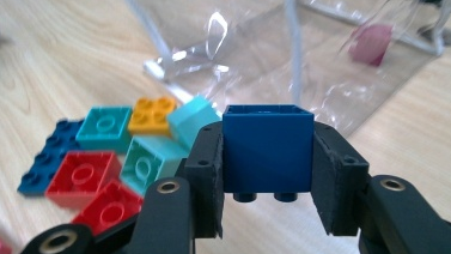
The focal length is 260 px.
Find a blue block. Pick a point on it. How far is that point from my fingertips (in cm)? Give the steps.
Where the fingertips would meet: at (264, 138), depth ≈ 11.2 cm
Blue block: at (61, 144), depth ≈ 19.4 cm
Ahead = object depth - fingertip depth = 19.4 - 11.2 = 8.2 cm
Right of the fingertips ≈ -14.5 cm
Down from the fingertips ≈ 0.9 cm
Distance = sqrt(ahead^2 + right^2 + down^2) = sqrt(8.2^2 + (-14.5)^2 + 0.9^2) = 16.7 cm
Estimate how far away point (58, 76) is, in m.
0.268
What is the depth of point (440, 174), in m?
0.184
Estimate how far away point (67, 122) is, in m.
0.203
